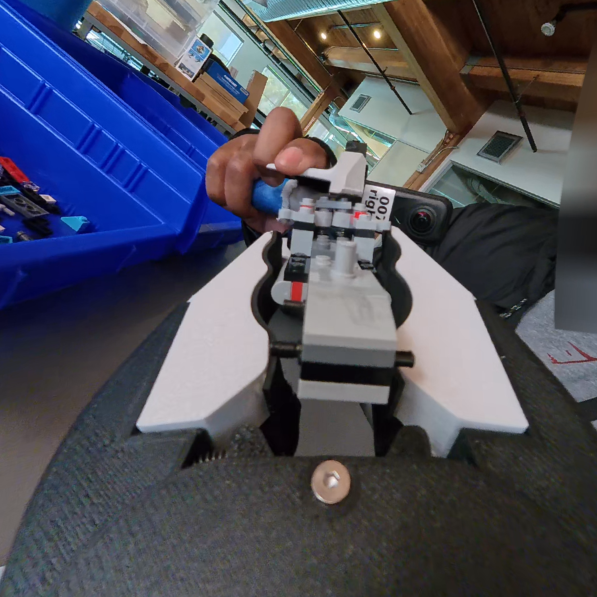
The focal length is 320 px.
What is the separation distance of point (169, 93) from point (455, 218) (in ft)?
1.94

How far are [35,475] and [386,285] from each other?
15.9 cm

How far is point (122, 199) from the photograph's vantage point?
274mm

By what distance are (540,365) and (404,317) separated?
34mm

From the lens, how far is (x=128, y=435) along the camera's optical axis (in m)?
0.07

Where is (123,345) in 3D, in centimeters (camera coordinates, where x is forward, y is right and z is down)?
(22.5, -11.1, 2.8)

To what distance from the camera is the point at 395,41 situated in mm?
3392

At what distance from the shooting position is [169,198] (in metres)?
0.27

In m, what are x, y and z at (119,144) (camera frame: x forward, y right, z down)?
(0.263, -0.143, -0.127)

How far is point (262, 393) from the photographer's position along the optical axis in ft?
0.24

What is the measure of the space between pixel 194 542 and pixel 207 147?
502 mm

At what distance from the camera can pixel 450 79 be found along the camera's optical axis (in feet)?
11.96

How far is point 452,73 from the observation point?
359.5 cm

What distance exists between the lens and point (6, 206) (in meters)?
0.24

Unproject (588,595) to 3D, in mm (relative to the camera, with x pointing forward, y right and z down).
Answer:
(41, 36, 36)

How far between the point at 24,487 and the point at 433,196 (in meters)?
0.29

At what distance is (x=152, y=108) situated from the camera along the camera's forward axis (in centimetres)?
46.3
